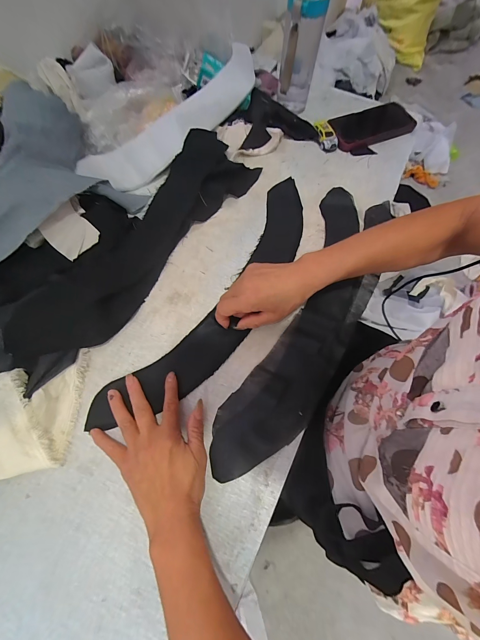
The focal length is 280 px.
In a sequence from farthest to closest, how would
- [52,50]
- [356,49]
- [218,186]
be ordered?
[356,49]
[52,50]
[218,186]

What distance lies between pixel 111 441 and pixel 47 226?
0.290 metres

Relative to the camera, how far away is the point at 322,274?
1.064 feet

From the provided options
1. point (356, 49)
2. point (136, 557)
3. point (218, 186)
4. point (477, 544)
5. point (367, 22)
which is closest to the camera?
point (477, 544)

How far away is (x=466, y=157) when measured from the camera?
1.113 metres

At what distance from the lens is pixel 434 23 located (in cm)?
133.8

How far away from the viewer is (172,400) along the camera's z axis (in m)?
0.323

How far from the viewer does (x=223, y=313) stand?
13.21 inches

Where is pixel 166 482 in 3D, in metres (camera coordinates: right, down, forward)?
(-0.074, 0.163, 0.275)

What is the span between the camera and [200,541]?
0.251m

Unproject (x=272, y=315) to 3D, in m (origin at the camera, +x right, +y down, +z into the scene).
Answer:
(0.041, -0.006, 0.342)

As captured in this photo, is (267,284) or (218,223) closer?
(267,284)

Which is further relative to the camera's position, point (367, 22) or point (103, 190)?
point (367, 22)

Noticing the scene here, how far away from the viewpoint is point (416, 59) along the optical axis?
4.512ft

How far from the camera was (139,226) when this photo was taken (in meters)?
0.432

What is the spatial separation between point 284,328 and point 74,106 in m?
0.493

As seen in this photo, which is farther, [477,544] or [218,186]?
[218,186]

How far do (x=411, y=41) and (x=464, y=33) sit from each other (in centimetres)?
38.7

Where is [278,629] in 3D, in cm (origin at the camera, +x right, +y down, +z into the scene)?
(8.2, 66.5, 59.1)

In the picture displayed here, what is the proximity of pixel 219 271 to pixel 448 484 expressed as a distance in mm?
341

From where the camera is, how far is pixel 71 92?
437 mm

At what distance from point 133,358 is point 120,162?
0.328 metres

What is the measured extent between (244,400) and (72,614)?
26.0 cm
